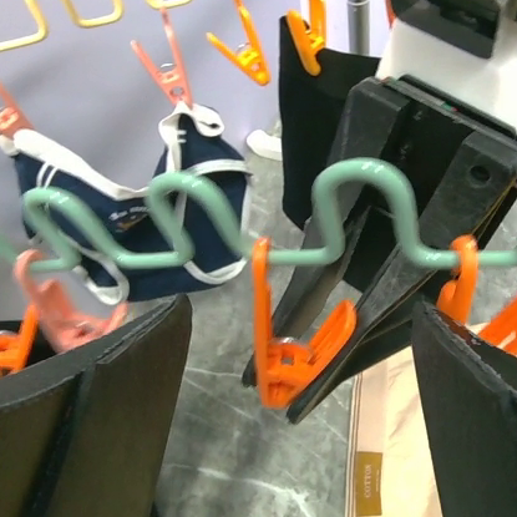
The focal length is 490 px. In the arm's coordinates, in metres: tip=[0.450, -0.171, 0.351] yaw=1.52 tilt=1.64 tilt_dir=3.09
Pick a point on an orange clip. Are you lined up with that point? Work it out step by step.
Orange clip: pixel (289, 363)
Spot straight below the gripper: (311, 366)
Error right in the image ≈ -0.008 m
Error up in the image ≈ 0.001 m
Image right, in the arm's axes = (cos(yaw), sin(yaw)) = (cos(1.52), sin(1.52)) = (0.051, 0.999)
Image up, in the arm's axes = (-sin(yaw), cos(yaw)) = (-0.999, 0.051)
Move = error right · image right + error up · image up = -0.008 · (0.051, 0.999) + 0.001 · (-0.999, 0.051) = (-0.001, -0.008) m
New position = tip + move = (0.450, -0.171) + (-0.001, -0.008) = (0.449, -0.179) m
Length of the move = √((-0.001)² + (-0.008)²) = 0.008 m
Lined up (within 0.02 m)? 0.008 < 0.02, so yes
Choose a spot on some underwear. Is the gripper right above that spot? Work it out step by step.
Underwear: pixel (189, 132)
Spot straight below the gripper: (311, 366)
Error right in the image ≈ -0.101 m
Error up in the image ≈ 0.223 m
Image right, in the arm's axes = (cos(yaw), sin(yaw)) = (cos(1.52), sin(1.52)) = (0.051, 0.999)
Image up, in the arm's axes = (-sin(yaw), cos(yaw)) = (-0.999, 0.051)
Move = error right · image right + error up · image up = -0.101 · (0.051, 0.999) + 0.223 · (-0.999, 0.051) = (-0.228, -0.090) m
New position = tip + move = (0.450, -0.171) + (-0.228, -0.090) = (0.222, -0.261) m
Length of the move = √((-0.228)² + (-0.090)²) = 0.245 m
Lined up (within 0.02 m)? 0.245 ≥ 0.02, so no
